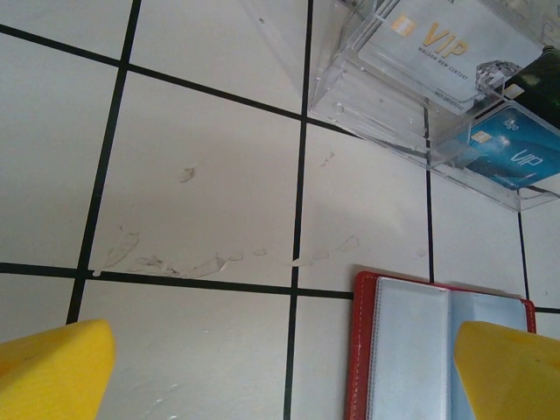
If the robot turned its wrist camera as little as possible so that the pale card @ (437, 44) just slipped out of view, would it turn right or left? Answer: left
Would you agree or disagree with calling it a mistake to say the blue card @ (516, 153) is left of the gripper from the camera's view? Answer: agree
